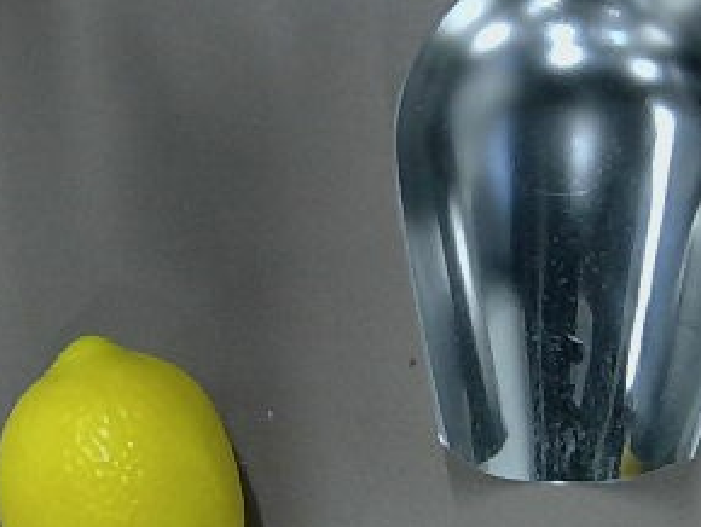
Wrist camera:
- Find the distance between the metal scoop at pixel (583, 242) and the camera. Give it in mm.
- 304 millimeters.
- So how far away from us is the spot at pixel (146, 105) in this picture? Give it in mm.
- 347 millimeters.
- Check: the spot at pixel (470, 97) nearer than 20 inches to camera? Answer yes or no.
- Yes.
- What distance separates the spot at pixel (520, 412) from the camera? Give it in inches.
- 12.5 inches.
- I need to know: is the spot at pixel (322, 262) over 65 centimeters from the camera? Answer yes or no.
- No.
